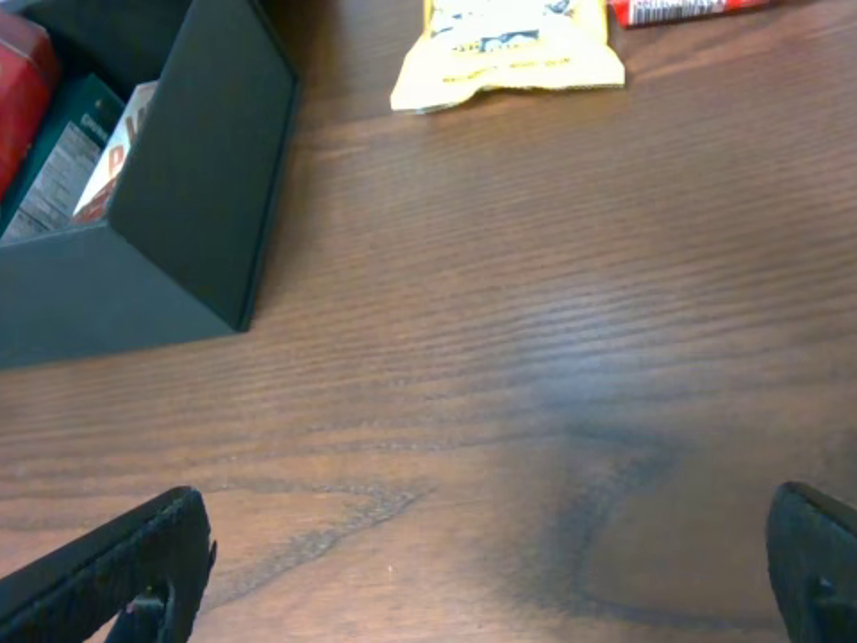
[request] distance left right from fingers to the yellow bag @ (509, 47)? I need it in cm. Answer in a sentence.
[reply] I'd say 1.3 centimeters to the right.
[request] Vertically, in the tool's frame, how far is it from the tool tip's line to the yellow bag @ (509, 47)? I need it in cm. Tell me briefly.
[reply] Roughly 7.5 centimeters up.
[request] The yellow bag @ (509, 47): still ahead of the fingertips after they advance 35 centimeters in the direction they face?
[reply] No
